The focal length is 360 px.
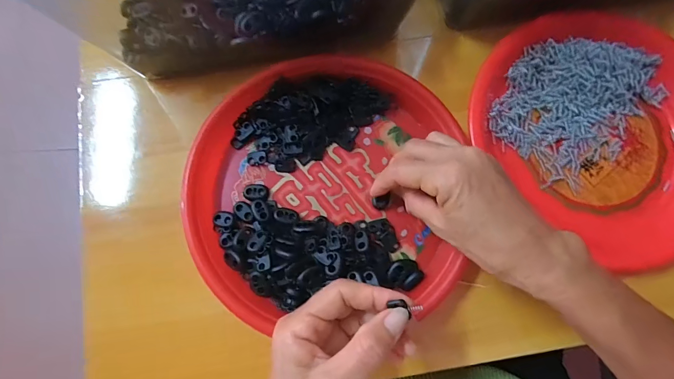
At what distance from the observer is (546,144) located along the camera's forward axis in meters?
0.33

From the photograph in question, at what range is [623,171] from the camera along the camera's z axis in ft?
1.08

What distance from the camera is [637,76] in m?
0.33

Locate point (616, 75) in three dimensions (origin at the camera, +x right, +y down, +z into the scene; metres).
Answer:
(0.257, -0.105, 0.330)

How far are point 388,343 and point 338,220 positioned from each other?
126mm

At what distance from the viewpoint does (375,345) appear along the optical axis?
20.5 centimetres

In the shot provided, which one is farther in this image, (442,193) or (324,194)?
(324,194)

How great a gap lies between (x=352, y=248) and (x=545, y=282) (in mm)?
138

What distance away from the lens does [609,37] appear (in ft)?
1.12

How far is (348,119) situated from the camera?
0.33 meters

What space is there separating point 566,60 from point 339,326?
30.8cm

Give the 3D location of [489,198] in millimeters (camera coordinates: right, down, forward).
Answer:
(99, 6, 232)

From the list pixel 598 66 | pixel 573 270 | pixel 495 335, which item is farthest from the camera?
pixel 598 66

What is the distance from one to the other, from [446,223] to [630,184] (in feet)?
0.68

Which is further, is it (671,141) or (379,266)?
(671,141)

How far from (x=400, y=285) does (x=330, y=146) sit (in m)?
0.14

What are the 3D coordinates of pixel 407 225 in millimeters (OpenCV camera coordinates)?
(62, 31, 316)

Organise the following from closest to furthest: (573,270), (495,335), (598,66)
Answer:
(573,270), (495,335), (598,66)

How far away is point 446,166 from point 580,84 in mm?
192

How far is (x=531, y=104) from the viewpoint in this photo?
33.4cm

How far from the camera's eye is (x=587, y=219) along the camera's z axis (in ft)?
1.04

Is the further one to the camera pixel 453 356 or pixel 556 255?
pixel 453 356

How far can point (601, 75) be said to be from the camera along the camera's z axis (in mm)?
329
